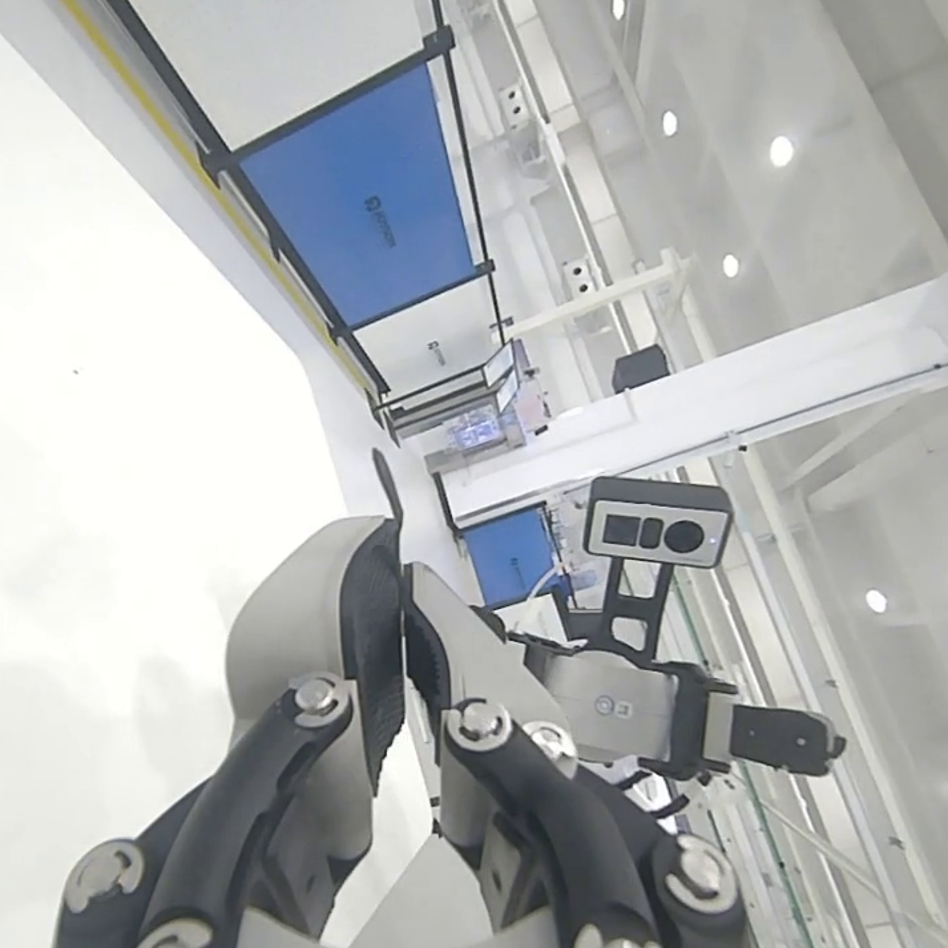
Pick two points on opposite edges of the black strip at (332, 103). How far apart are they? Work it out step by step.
Physical size ≈ 85.3 cm
Opposite edges: (232, 161), (452, 35)
Size in pixels = √((452 - 232)² + (161 - 35)²) = 254 px
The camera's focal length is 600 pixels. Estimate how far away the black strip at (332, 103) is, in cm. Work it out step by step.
Depth = focal length × physical size / size in pixels = 600 × 85.3 / 254 = 201.5 cm
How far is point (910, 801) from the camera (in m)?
4.261
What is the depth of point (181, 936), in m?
0.062
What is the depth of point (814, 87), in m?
3.509
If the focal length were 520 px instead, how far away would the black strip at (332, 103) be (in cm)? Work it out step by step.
Depth = focal length × physical size / size in pixels = 520 × 85.3 / 254 = 174.6 cm
